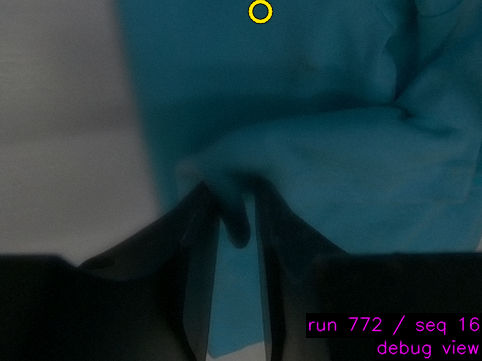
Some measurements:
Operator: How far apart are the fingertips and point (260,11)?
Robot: 2.5 in
